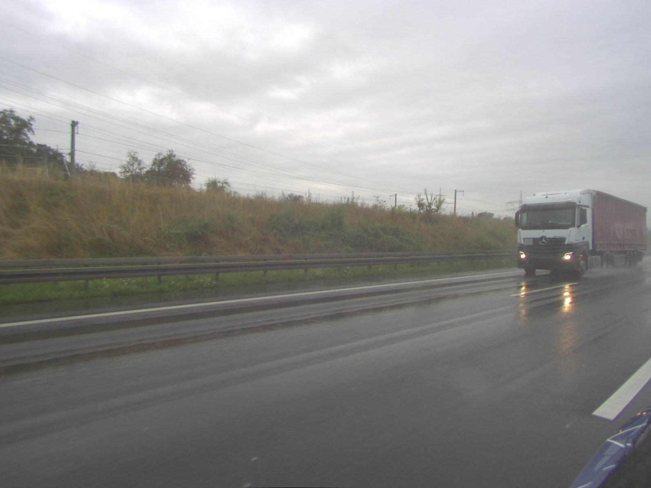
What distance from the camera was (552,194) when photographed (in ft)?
64.4

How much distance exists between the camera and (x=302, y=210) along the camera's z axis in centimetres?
2383

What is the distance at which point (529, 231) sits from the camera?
65.4ft

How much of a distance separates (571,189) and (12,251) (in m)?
23.2

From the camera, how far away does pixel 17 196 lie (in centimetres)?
1451

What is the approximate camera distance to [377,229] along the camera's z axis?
1044 inches

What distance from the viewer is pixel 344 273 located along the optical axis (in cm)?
1663

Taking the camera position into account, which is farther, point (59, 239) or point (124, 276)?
point (59, 239)

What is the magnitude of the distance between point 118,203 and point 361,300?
12.5m

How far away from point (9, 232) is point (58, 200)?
3026 millimetres

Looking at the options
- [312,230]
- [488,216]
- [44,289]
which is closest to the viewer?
[44,289]

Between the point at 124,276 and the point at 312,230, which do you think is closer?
the point at 124,276

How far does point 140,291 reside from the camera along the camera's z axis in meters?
11.0

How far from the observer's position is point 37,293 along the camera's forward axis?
31.0 ft

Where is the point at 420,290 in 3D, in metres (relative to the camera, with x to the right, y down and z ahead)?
(2.71, 1.30, 11.90)

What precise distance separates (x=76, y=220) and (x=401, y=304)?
12723 mm

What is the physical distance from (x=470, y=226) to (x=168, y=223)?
28.9 meters

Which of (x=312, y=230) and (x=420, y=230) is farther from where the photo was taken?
(x=420, y=230)

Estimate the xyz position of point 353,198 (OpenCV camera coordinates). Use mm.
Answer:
(2083, -3308, 30650)

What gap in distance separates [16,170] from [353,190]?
21005 millimetres

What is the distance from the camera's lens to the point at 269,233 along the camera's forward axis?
66.8 feet

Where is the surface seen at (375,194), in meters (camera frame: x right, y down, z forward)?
(3.90, -3.76, 32.27)

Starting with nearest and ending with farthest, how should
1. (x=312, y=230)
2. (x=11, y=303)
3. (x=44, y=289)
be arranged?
(x=11, y=303)
(x=44, y=289)
(x=312, y=230)
